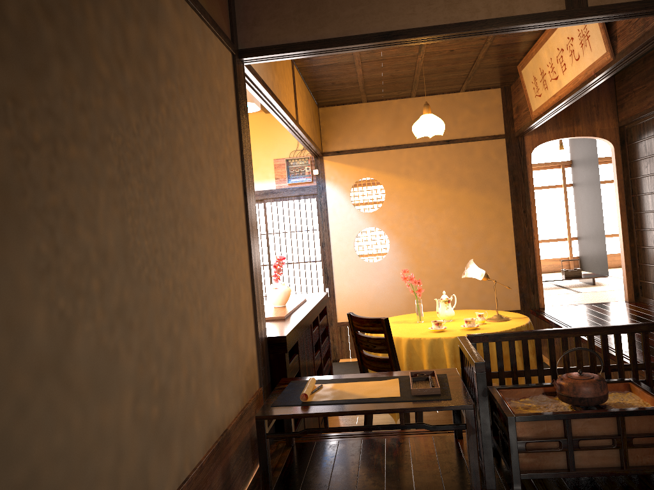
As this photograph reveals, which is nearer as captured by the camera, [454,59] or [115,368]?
[115,368]

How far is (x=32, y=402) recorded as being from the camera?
3.55 feet

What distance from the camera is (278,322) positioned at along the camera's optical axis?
3.53 m

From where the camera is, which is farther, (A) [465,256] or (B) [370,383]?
(A) [465,256]

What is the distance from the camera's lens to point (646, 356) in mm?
2693

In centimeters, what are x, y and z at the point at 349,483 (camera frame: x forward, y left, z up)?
(237, -9, -107)

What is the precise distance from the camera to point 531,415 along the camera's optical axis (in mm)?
2146

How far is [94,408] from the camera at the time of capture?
130cm

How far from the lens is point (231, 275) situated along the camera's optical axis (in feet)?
8.23

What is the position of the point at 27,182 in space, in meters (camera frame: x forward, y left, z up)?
(1.12, 0.59, 0.09)

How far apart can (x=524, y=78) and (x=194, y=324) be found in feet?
15.5

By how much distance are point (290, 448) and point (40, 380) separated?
6.35 ft

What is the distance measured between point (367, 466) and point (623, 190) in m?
5.27

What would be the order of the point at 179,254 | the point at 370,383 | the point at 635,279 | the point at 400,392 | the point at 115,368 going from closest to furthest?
the point at 115,368
the point at 179,254
the point at 400,392
the point at 370,383
the point at 635,279

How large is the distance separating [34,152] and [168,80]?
87 cm

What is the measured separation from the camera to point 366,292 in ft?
22.2

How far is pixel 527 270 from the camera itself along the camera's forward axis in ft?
21.5

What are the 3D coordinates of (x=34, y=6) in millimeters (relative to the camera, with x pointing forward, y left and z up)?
(1201, 620, 471)

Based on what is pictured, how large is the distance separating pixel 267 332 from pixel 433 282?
3.84 metres

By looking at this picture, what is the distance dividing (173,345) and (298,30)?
5.99ft

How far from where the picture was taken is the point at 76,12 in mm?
1373

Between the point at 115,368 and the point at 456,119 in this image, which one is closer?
the point at 115,368

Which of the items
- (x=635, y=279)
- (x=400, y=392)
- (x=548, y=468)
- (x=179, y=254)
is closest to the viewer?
(x=179, y=254)
